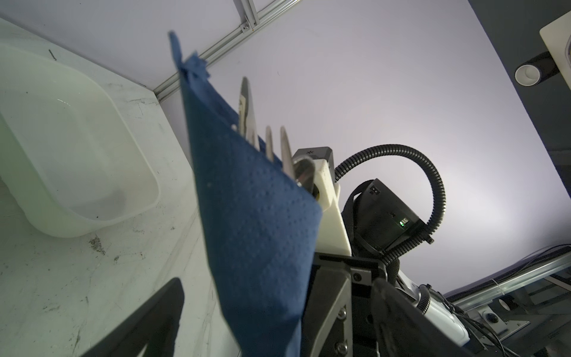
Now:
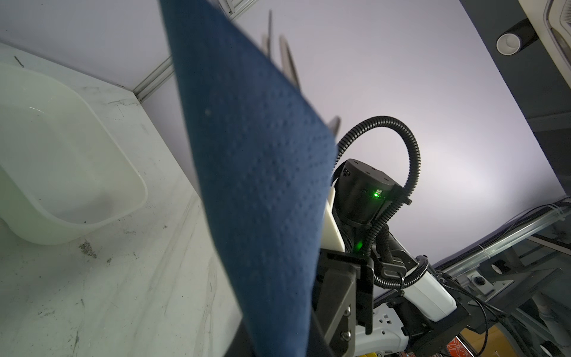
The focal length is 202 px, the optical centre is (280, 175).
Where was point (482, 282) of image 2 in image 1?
[494, 320]
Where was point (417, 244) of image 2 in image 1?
[427, 272]
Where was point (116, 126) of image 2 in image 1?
[135, 124]
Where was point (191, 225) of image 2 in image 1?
[198, 228]
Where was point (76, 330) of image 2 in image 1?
[78, 329]
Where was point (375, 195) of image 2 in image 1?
[400, 223]
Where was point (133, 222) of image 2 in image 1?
[142, 221]
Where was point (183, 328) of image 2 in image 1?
[182, 336]
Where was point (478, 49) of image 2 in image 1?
[501, 79]
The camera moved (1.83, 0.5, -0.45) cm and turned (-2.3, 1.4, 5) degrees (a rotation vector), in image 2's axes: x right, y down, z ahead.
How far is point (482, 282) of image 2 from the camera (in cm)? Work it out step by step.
Match in image 1: (494, 320)
Lens distortion: small, but non-square pixels can throw off triangulation
Depth by eye ~ 59.7 cm
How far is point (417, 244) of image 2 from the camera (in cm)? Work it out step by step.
Match in image 1: (427, 272)
Lens distortion: small, but non-square pixels can throw off triangulation
Depth by eye ~ 66.7 cm
